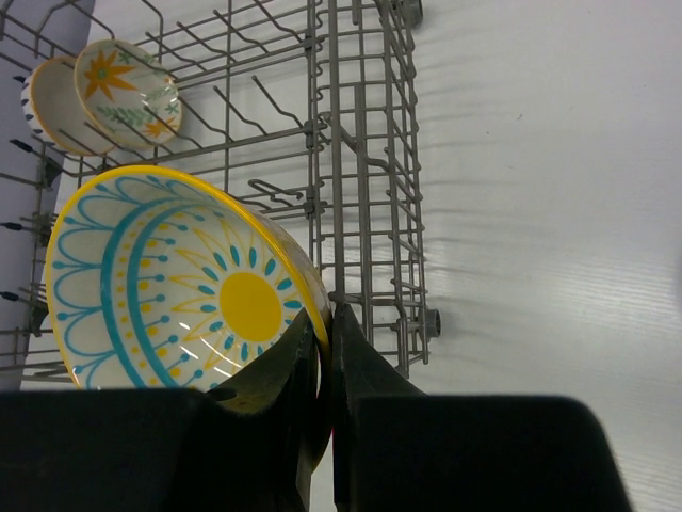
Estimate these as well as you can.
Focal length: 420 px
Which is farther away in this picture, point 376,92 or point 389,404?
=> point 376,92
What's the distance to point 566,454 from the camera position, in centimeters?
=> 3.0
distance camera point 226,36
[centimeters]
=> 51.3
